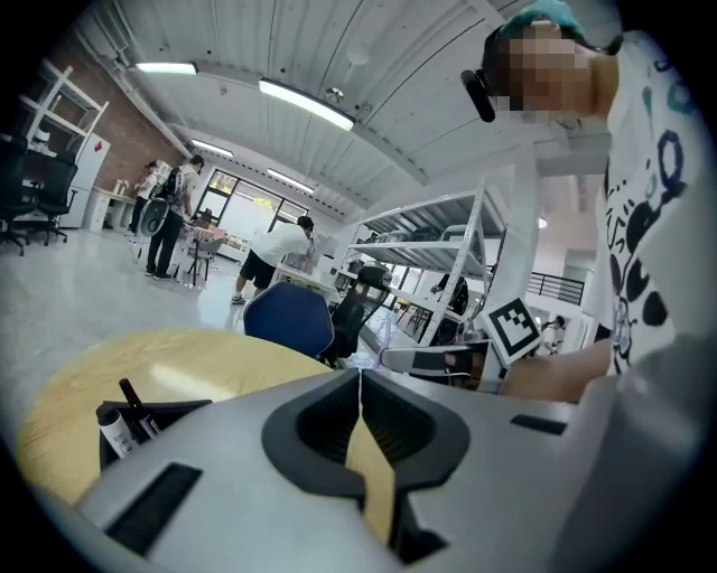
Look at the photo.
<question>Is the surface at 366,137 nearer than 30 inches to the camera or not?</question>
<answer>no</answer>
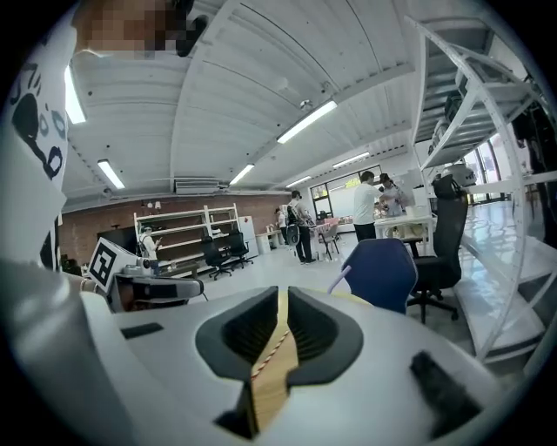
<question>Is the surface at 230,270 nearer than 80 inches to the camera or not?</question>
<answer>no</answer>
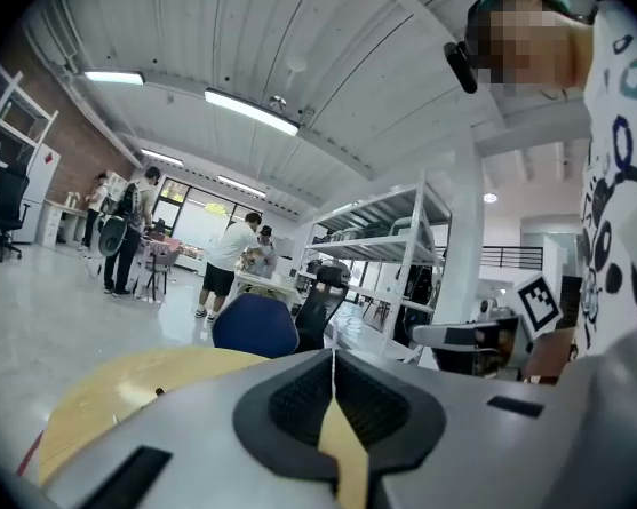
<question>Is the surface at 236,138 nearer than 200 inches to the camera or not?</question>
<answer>yes</answer>
